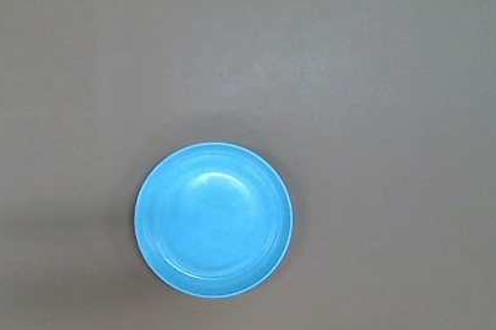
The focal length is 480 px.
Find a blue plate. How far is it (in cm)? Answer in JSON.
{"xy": [213, 221], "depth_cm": 61.6}
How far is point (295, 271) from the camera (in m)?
0.631
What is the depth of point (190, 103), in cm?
59.4
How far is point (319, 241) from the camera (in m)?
0.623
